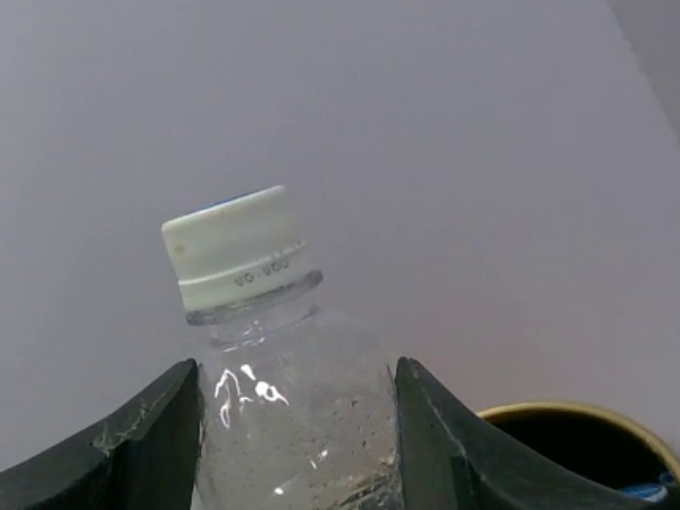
For pixel [37, 132] versus pixel [488, 76], the deeper object is pixel [488, 76].
Pixel [91, 75] has a depth from the camera of 43.9cm.
From the lens, pixel [488, 385] is about 53.7cm away.
The distance between the camera and pixel [663, 361] comes out to 56.2cm.
